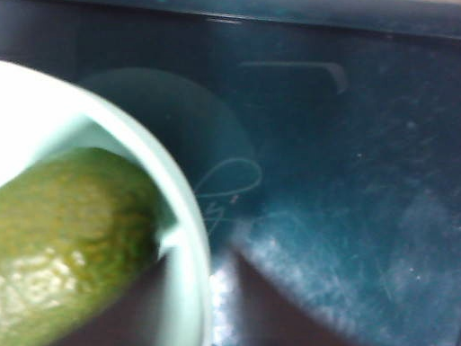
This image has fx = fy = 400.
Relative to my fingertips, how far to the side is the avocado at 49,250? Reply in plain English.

Around 3.6 cm left.

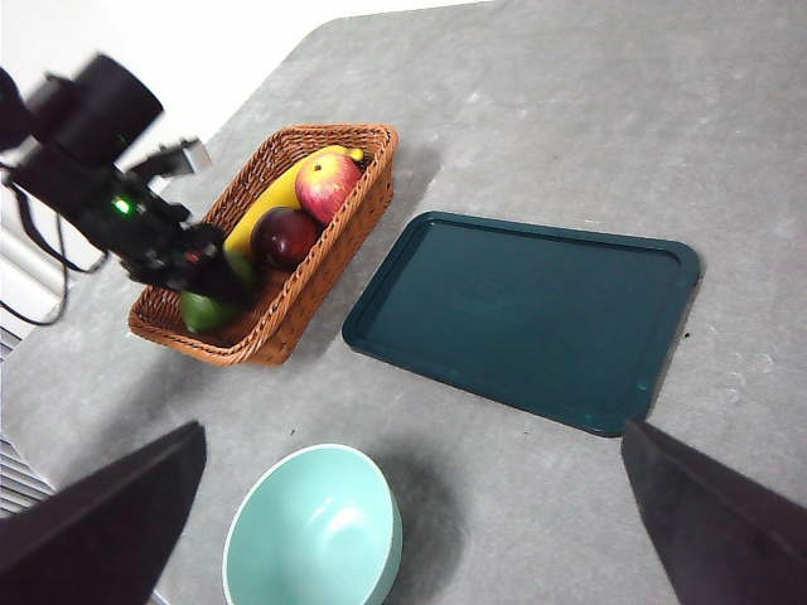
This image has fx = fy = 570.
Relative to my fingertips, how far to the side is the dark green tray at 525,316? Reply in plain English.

Around 8.8 cm right.

